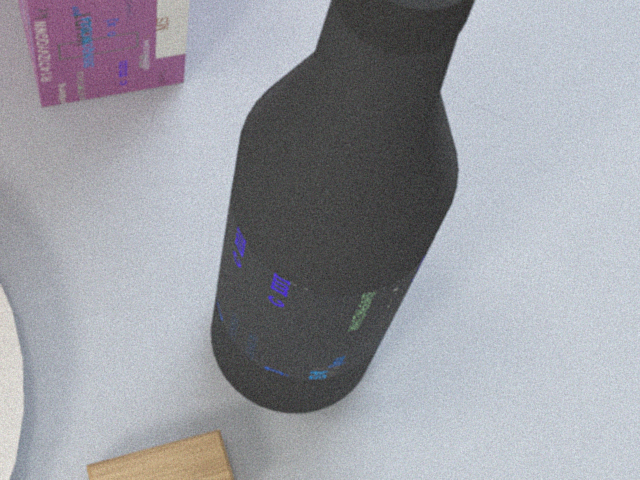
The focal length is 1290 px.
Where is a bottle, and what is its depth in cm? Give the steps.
Position in the image: (336, 202)
Opposite edges: (232, 184), (445, 216)
Size in the image = √((445 - 232)² + (216 - 184)²) = 215 px
Actual size ≈ 5.8 cm
Depth = focal length × actual size / size in the image = 1290 × 5.8 / 215 = 34.8 cm
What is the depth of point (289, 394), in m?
0.438
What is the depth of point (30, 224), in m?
0.475
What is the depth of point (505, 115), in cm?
52.1
